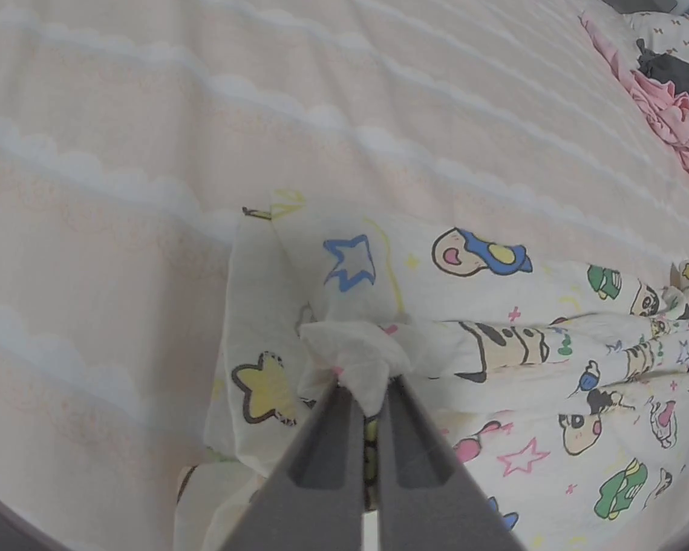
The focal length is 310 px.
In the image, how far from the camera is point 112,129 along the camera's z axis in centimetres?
12.2

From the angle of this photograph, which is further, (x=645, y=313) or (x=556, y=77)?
(x=556, y=77)

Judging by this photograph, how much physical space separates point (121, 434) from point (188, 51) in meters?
0.192

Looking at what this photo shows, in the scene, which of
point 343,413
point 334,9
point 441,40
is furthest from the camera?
point 441,40

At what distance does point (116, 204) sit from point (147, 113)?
0.051m

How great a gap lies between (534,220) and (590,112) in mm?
241

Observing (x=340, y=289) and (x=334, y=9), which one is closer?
(x=340, y=289)

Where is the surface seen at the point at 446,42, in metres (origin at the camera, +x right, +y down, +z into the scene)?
(0.089, -0.201, 0.216)

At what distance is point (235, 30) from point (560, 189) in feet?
0.872

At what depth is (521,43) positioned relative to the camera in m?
0.268

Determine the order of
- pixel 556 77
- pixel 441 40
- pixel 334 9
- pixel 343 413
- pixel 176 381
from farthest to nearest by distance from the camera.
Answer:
pixel 556 77, pixel 441 40, pixel 334 9, pixel 176 381, pixel 343 413

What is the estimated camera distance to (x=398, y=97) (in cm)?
18.0

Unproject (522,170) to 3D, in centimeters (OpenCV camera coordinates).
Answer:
(13.0, -7.2, 19.9)

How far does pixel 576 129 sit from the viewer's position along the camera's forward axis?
24.7 cm

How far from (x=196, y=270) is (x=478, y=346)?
0.114m

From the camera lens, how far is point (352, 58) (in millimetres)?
176

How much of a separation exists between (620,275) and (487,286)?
154 mm

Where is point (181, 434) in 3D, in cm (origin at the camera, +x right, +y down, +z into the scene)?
(-6.1, 6.2, 10.9)

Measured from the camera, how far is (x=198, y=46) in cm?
14.4

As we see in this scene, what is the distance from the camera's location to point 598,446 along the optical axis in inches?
5.33

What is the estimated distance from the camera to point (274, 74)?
0.155 metres

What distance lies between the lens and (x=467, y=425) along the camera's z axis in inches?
4.40

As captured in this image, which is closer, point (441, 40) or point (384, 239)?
point (384, 239)
